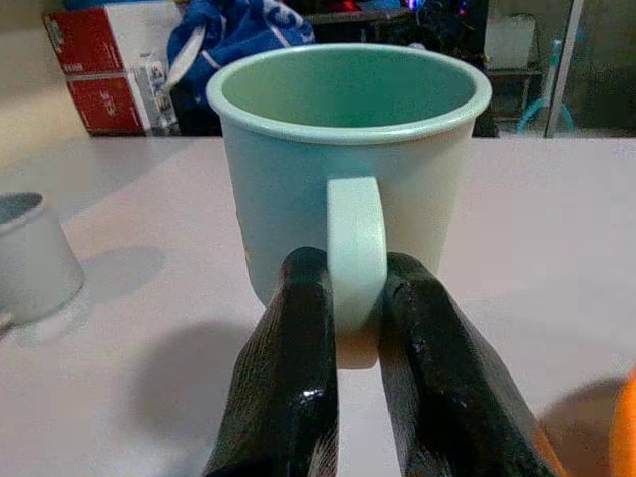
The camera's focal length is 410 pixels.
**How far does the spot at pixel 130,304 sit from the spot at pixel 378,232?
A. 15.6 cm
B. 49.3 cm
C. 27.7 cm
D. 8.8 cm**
C.

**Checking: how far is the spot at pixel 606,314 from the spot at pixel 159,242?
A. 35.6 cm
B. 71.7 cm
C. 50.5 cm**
A.

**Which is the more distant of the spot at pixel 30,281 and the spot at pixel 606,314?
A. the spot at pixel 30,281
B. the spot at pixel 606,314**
A.

